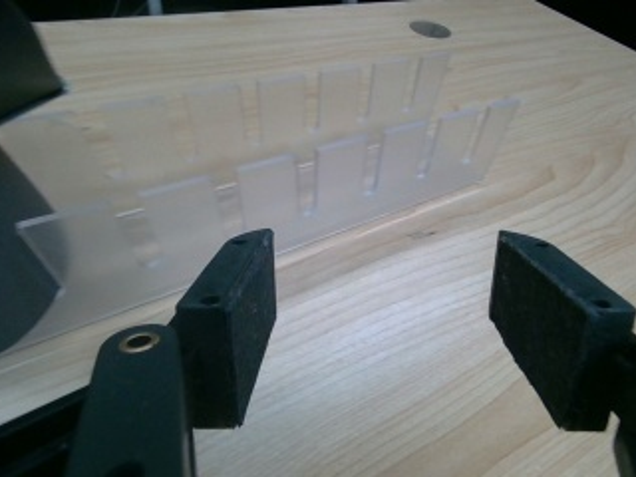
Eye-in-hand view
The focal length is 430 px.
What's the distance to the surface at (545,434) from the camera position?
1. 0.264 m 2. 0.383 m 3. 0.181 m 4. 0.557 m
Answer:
3
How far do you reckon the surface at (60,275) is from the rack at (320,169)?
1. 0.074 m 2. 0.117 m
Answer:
2
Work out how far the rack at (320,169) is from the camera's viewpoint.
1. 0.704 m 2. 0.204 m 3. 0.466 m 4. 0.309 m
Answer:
2
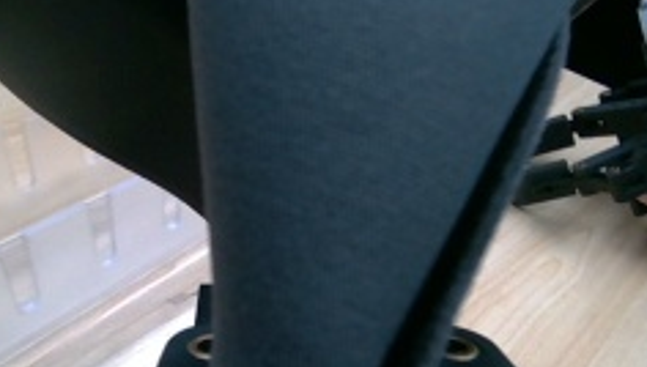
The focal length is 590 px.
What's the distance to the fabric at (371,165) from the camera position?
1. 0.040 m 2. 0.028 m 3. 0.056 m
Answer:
3
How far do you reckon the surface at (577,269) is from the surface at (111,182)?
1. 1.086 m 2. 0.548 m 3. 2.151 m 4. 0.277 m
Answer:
4
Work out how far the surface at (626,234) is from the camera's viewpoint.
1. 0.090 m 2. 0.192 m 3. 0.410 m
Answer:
3
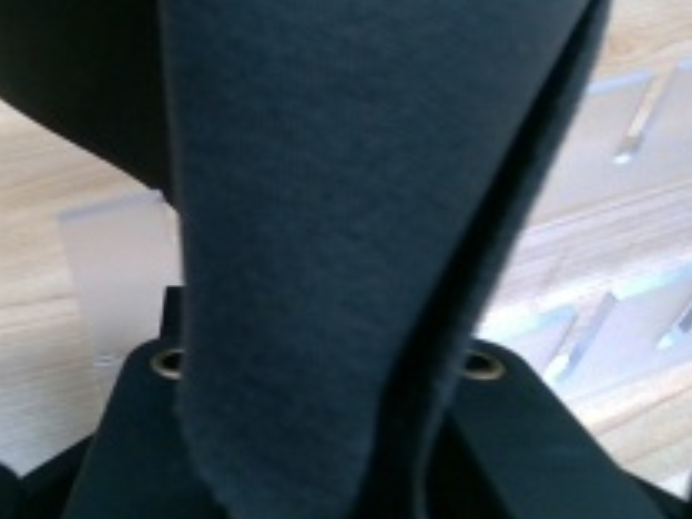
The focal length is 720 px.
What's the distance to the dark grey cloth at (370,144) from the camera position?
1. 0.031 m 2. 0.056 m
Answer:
2
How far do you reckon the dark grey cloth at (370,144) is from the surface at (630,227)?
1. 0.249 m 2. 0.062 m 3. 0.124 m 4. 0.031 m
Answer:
1
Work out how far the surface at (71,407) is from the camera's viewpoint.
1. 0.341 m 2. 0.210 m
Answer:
2
